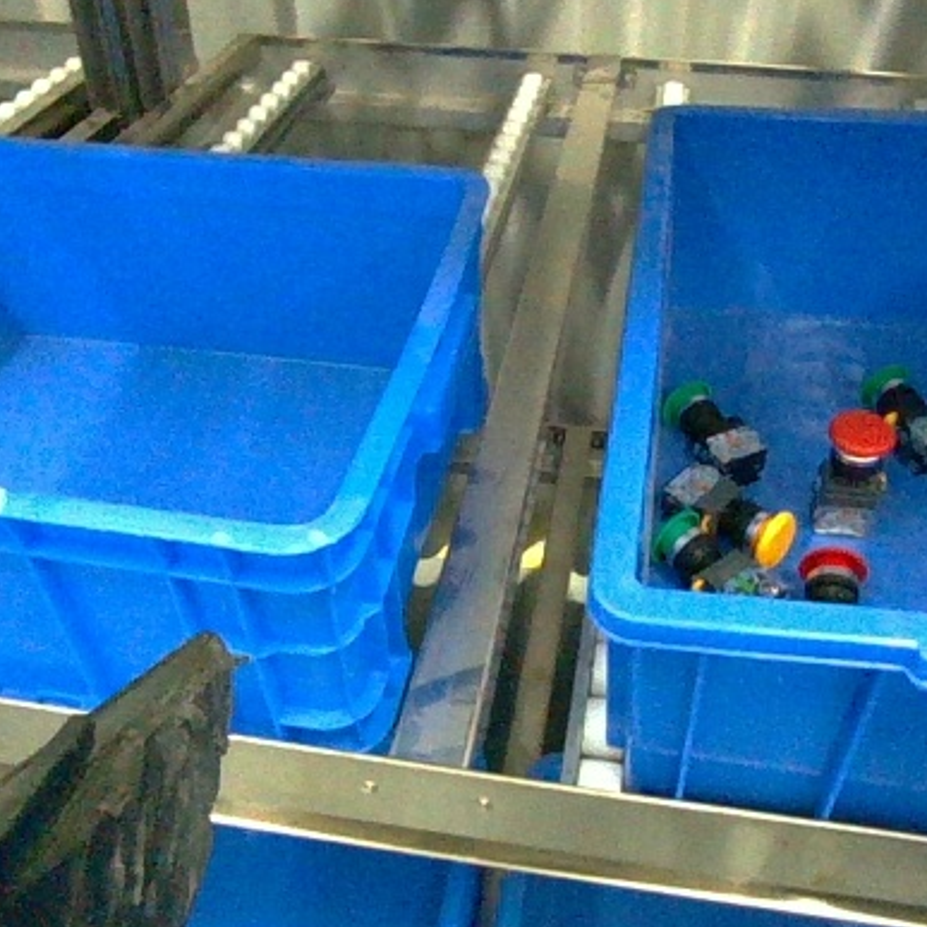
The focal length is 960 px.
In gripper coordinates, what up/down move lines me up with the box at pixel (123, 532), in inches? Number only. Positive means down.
5.7
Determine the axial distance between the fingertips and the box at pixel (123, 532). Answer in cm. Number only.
23.6
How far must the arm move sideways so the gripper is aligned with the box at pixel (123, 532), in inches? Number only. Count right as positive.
-6.6
